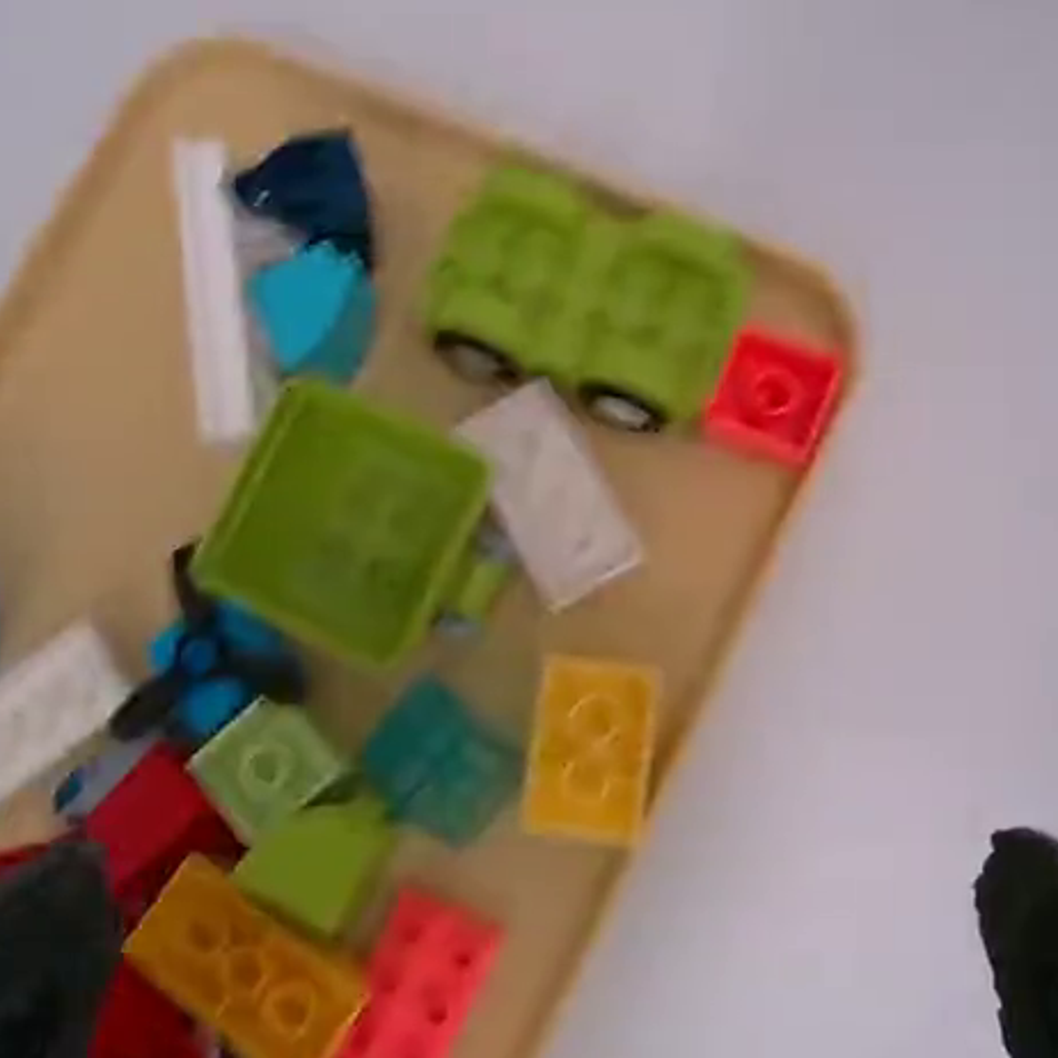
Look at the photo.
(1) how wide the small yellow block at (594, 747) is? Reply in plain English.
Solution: To fit around the small yellow block at (594, 747), the fingers should spread 3.4 cm.
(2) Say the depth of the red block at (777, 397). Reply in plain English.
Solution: From the viewpoint of this photo, the red block at (777, 397) is 26.1 cm away.
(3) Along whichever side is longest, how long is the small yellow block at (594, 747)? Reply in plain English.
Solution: Measured along its longest side, the small yellow block at (594, 747) is about 4.9 cm.
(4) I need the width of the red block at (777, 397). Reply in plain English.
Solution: The breadth of the red block at (777, 397) is about 3.3 cm.
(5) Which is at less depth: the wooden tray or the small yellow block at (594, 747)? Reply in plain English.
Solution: Looking at the wooden tray and the small yellow block at (594, 747), what sits nearer the lens is the small yellow block.
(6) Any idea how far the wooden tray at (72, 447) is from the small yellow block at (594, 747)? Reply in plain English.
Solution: Taking depth into account, the wooden tray and the small yellow block at (594, 747) are 20.3 cm apart.
